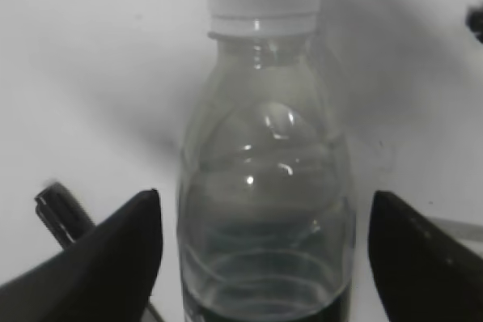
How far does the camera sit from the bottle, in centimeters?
15.3 centimeters.

